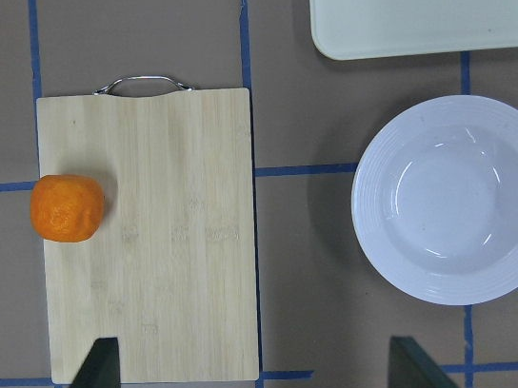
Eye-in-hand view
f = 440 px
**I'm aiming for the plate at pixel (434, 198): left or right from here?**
Right

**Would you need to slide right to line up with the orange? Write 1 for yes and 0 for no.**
0

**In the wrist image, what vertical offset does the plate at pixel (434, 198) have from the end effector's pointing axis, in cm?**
1.0 centimeters up

